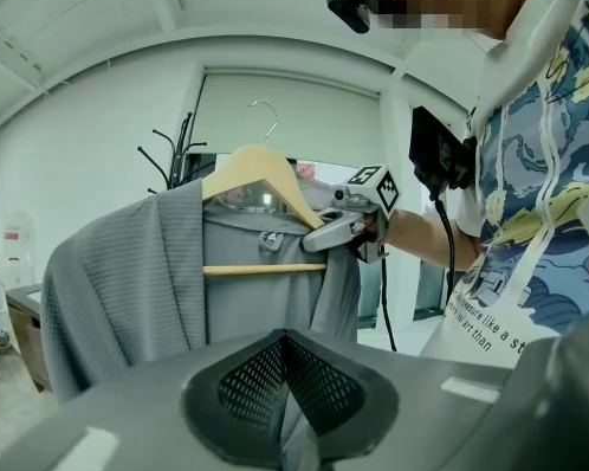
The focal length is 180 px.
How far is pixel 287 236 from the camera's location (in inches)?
9.76

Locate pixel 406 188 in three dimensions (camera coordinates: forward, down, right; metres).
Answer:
(1.151, -0.338, 0.794)

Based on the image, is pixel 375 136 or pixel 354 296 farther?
pixel 375 136

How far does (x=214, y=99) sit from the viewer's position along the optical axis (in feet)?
3.694

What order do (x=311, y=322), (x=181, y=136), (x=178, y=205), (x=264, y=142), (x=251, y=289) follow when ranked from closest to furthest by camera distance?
(x=178, y=205), (x=251, y=289), (x=311, y=322), (x=181, y=136), (x=264, y=142)

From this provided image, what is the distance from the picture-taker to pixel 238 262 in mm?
211

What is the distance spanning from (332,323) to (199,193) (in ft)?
0.902

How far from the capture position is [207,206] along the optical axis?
195mm

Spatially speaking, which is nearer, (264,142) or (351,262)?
(351,262)

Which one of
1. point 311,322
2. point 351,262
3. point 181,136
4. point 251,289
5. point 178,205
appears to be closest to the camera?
point 178,205

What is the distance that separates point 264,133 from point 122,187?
1.035 metres

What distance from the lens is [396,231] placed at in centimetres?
32.3

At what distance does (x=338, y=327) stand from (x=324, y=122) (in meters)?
1.416

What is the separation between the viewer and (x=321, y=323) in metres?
0.259

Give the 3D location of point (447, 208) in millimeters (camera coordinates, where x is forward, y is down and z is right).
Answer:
(1597, -303, 1642)

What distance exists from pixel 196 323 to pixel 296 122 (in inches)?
55.57

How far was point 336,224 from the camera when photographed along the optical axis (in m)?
0.252

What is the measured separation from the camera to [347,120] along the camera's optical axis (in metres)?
1.280

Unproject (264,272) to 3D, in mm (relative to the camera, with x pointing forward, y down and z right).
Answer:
(221, 47, -38)

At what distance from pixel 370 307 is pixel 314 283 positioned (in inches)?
58.15

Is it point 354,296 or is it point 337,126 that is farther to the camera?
point 337,126

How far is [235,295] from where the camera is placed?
0.202 metres

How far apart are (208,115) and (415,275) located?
190.6 cm
